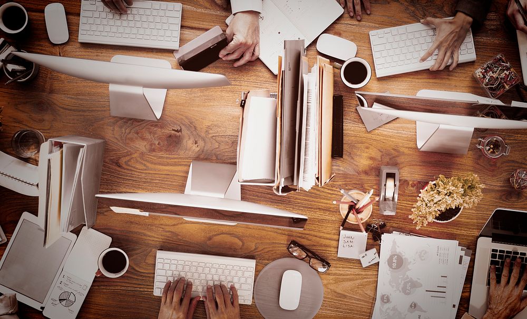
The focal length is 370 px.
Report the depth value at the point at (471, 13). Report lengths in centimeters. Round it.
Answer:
102
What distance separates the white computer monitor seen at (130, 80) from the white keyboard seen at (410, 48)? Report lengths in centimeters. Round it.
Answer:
76
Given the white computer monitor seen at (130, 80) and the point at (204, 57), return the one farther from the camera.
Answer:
point at (204, 57)
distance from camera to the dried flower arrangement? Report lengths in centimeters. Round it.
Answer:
95
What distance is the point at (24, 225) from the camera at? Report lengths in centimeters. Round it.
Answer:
106
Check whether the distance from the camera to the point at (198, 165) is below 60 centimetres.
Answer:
no
